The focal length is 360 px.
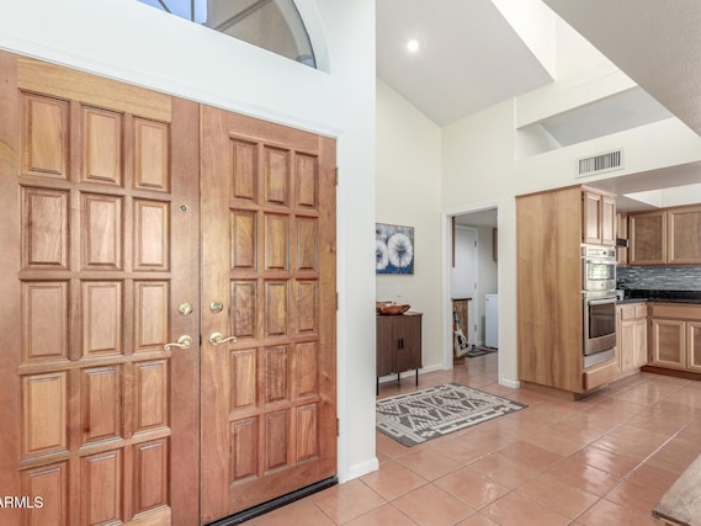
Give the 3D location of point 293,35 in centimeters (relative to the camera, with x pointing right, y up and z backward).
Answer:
(-34, 139, -221)

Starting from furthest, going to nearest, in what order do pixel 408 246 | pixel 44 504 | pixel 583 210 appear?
pixel 408 246
pixel 583 210
pixel 44 504

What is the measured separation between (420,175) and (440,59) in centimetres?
133

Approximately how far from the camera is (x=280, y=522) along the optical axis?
187 cm

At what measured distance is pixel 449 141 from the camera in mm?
4893

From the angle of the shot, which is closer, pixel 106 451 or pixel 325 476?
pixel 106 451

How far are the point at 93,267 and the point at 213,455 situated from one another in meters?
1.04

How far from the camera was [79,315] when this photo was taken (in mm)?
1500

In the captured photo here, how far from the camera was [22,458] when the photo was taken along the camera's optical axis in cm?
138

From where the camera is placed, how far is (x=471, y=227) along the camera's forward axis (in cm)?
645

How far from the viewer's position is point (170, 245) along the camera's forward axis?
67.0 inches

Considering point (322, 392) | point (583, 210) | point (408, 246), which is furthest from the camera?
point (408, 246)

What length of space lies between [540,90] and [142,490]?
4785 millimetres

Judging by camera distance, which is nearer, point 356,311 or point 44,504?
point 44,504

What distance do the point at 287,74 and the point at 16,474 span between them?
217cm

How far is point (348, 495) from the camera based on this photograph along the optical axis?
6.89 feet

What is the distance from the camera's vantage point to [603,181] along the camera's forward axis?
11.6ft

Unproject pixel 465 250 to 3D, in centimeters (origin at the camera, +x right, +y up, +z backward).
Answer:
(199, 21, -630)

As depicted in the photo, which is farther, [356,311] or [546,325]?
[546,325]

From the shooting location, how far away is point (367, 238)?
2340 millimetres

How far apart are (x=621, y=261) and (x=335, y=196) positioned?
195 inches

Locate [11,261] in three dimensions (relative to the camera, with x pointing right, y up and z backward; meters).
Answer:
(-1.29, 0.00, -1.38)

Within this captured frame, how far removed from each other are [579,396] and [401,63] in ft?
13.5
